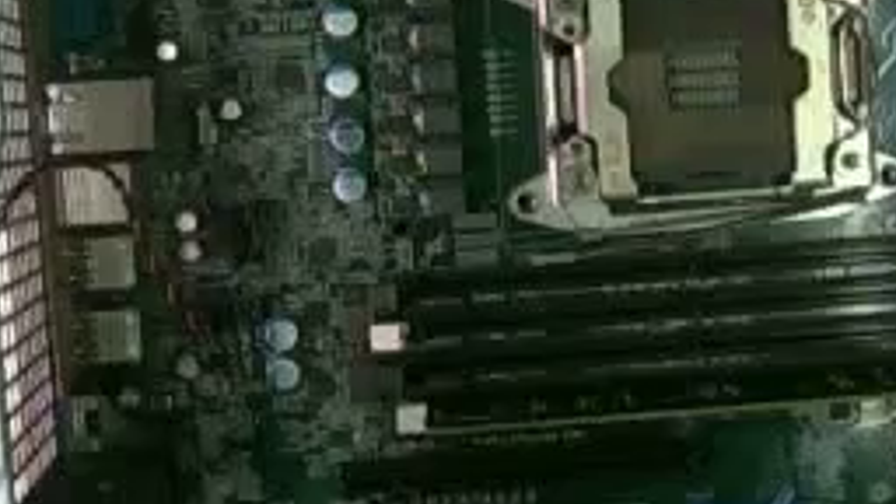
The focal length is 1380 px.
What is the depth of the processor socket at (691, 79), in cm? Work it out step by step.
Physical span ≈ 8.5 cm
Opposite edges: (539, 91), (871, 66)
Apparent span = √((871 - 539)² + (91 - 66)²) = 333 px
Distance from the camera = focal length · physical span / apparent span = 1380 · 8.5 / 333 = 35.2 cm
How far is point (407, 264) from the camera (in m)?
0.35
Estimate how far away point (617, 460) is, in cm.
35.4
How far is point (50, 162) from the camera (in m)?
0.32
